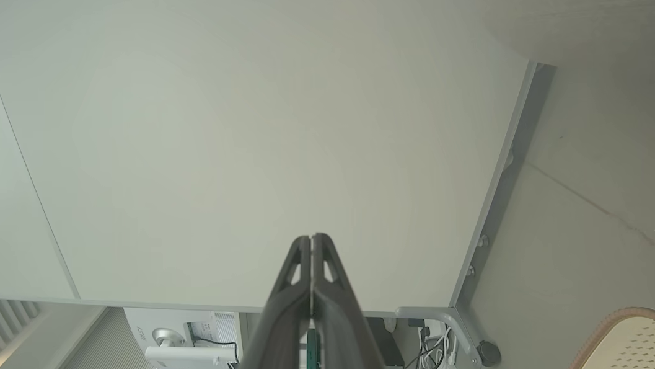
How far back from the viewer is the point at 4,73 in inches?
21.72

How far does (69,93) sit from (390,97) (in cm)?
66.2

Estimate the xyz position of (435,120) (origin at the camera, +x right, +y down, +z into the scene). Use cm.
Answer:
(23.4, -13.9, 67.6)

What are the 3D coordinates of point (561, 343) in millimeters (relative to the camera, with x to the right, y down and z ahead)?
(467, 317, 615)

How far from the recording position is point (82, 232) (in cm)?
72.1

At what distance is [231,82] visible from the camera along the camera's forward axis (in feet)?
2.014

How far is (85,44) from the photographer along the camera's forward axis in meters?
0.550

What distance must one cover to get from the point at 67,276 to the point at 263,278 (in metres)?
0.538

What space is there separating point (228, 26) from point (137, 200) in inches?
17.60

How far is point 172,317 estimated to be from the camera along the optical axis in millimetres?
1036

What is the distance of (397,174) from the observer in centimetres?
72.3

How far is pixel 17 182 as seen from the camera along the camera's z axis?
25.58 inches

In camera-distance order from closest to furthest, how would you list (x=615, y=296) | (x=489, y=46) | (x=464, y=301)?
(x=615, y=296) < (x=489, y=46) < (x=464, y=301)

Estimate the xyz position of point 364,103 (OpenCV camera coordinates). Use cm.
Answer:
(7.8, -17.1, 65.2)

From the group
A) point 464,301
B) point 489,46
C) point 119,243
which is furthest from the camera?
point 464,301

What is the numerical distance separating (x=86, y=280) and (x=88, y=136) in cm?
43.0

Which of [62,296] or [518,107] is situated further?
[62,296]

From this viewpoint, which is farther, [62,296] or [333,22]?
[62,296]

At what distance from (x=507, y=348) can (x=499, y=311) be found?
0.091m

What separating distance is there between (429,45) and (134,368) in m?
2.644

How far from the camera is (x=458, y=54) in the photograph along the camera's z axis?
0.625 metres

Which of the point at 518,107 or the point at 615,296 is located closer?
the point at 615,296

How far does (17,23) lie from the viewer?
52.0cm
